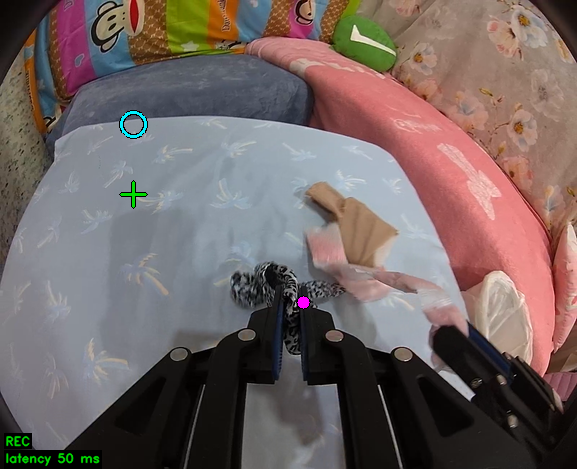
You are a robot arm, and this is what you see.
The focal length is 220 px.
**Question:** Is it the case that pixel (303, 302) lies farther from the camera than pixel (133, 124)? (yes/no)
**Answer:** no

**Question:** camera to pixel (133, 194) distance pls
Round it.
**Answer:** Approximately 8 inches.

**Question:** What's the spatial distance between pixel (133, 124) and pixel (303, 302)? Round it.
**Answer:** Somewhere around 16 inches.

